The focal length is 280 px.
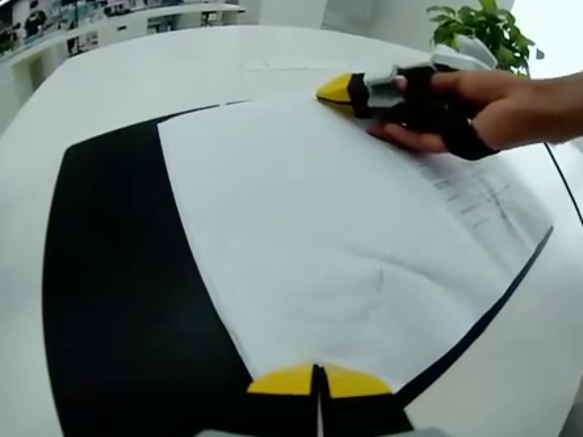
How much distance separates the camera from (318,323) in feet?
0.43

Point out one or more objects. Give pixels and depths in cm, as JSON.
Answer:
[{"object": "page", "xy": [326, 239], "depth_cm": 17.0}]

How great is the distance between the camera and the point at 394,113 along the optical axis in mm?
241

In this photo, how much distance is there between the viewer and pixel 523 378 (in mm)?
112

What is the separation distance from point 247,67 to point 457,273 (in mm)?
428

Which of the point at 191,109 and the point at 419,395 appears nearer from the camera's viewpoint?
the point at 419,395

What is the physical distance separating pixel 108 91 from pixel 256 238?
375 mm

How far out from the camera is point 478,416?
0.324 ft

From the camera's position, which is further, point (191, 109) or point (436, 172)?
point (191, 109)

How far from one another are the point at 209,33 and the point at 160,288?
0.81m

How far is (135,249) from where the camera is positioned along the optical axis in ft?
0.50

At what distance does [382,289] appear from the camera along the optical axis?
0.484ft

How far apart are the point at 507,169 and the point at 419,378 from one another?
36.3 centimetres

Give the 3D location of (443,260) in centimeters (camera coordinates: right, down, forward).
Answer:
(10.2, 2.7, 16.6)

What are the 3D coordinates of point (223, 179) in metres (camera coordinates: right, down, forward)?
(-0.051, -0.030, 0.201)

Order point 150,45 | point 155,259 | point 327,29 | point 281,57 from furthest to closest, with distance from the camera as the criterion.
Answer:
1. point 327,29
2. point 150,45
3. point 281,57
4. point 155,259

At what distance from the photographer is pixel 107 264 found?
14.1cm

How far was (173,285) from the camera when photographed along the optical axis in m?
0.14
